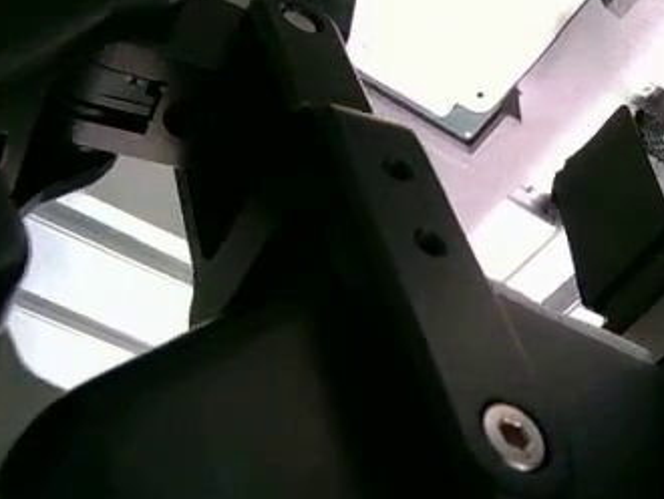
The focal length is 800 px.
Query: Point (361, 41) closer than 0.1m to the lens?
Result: No
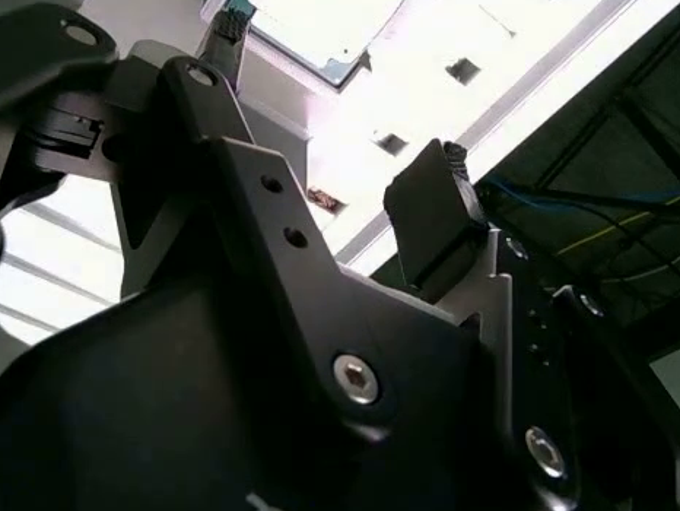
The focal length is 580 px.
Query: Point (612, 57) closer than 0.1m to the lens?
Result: No
